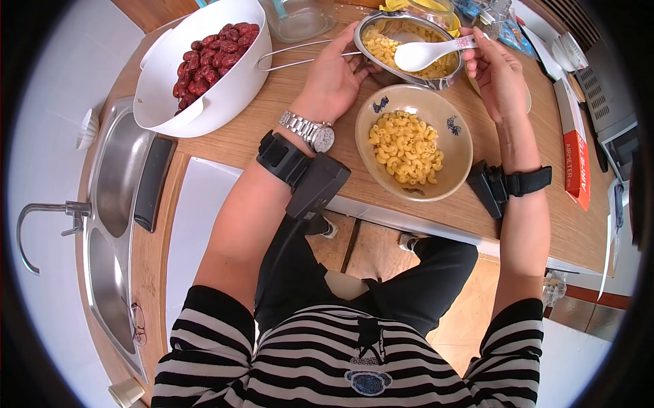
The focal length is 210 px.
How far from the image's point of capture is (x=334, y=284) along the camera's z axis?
0.524 meters

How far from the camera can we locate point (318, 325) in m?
0.221

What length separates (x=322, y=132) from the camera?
0.677ft

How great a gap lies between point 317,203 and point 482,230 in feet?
0.711

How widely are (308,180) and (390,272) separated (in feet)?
2.898

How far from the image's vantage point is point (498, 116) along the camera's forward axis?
0.159 m

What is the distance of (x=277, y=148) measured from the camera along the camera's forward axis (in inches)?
7.75

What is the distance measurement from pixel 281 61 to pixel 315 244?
2.739 feet

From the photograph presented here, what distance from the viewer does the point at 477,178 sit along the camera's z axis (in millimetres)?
194

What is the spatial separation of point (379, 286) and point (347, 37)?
51.0cm

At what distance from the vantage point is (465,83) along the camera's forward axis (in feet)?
0.774

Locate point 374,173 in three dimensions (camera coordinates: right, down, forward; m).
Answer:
(0.044, -0.022, 0.189)

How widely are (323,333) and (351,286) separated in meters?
0.344

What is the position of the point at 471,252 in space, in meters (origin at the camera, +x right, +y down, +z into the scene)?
(0.399, 0.152, 0.465)

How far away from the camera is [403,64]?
0.229 m

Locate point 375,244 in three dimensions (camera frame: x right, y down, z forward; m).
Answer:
(0.228, 0.219, 0.956)

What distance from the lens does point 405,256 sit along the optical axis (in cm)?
93.2

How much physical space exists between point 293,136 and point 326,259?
850 mm
